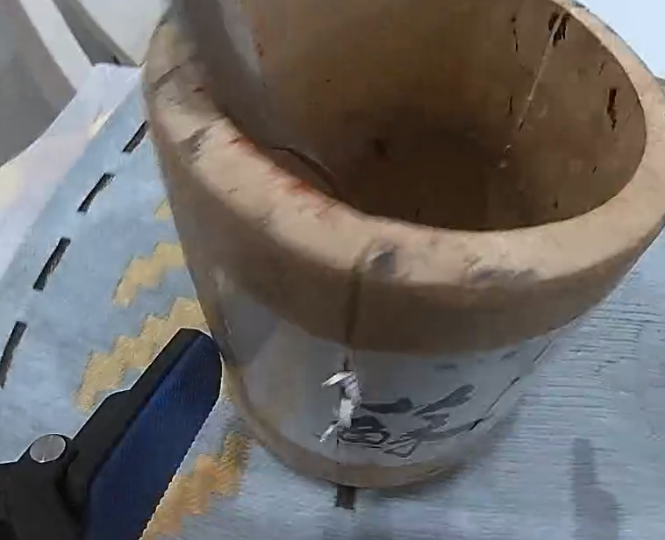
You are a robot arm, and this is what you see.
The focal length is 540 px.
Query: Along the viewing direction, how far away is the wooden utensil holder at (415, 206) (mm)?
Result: 142 millimeters
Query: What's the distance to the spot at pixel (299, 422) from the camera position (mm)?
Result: 110 millimeters
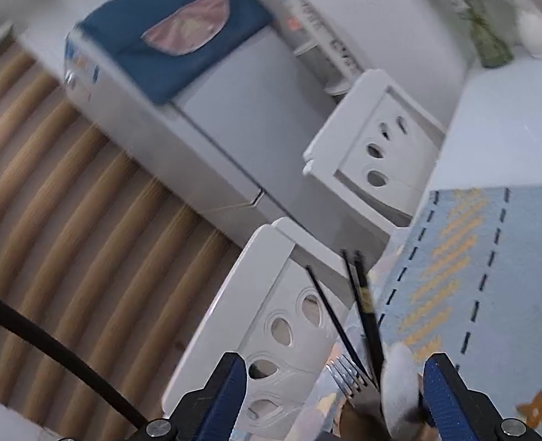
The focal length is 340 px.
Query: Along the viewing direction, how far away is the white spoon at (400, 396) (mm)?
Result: 171 millimeters
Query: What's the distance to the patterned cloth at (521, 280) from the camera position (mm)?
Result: 305 millimeters
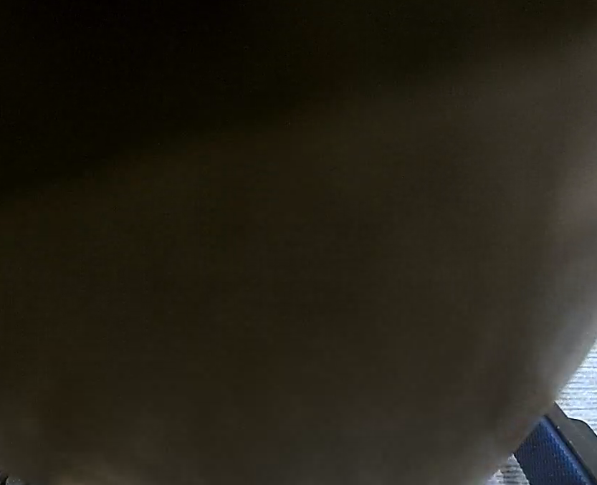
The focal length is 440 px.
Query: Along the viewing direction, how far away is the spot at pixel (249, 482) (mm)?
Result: 60 millimeters
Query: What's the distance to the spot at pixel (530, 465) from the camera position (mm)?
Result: 80 millimeters
